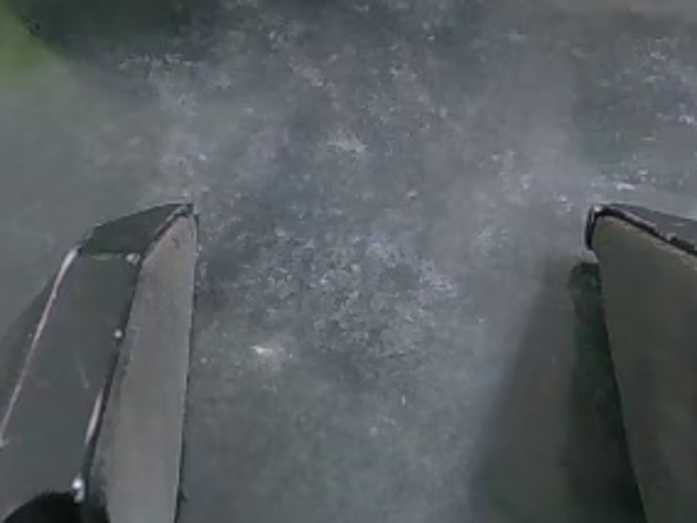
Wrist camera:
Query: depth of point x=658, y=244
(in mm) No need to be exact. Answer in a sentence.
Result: In camera coordinates, point x=658, y=244 has a depth of 95 mm.
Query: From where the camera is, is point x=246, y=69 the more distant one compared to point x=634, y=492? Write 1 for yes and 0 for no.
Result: 1
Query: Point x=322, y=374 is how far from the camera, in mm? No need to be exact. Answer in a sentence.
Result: Seen from the camera, point x=322, y=374 lies at a depth of 108 mm.
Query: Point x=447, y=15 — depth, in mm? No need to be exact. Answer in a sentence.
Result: In this image, the depth of point x=447, y=15 is roughly 148 mm.
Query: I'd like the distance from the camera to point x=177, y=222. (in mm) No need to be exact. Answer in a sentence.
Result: Point x=177, y=222 appears at a camera distance of 105 mm.
